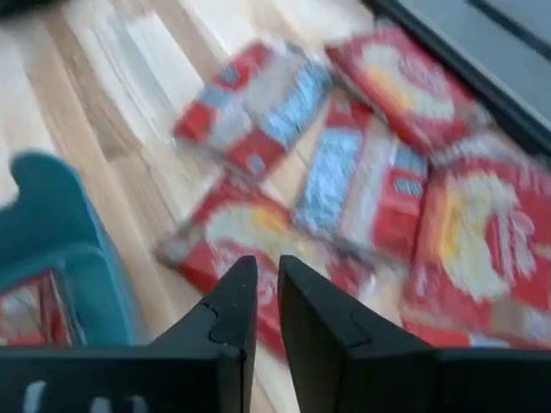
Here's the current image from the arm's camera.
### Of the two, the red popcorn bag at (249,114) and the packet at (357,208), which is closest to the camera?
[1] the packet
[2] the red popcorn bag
1

